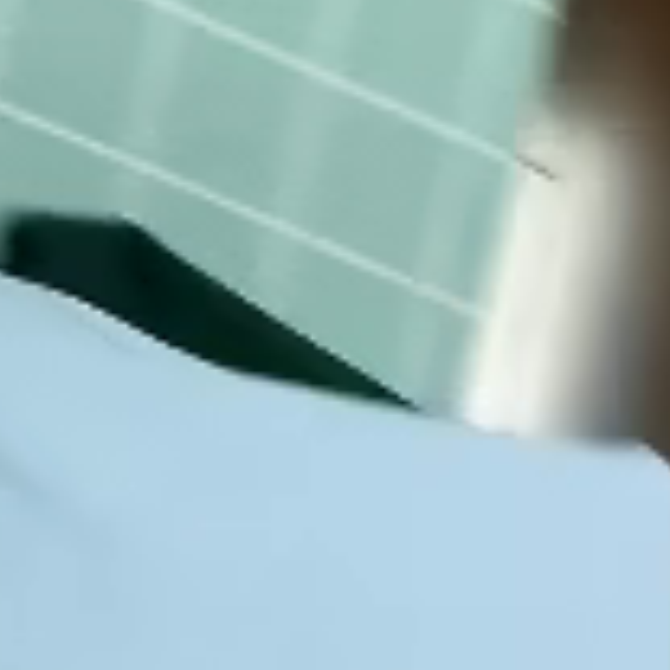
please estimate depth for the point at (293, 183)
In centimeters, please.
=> 53.0 centimeters
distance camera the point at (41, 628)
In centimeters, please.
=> 41.2 centimeters
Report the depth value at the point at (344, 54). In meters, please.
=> 0.539 meters
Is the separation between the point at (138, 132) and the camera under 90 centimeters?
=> yes
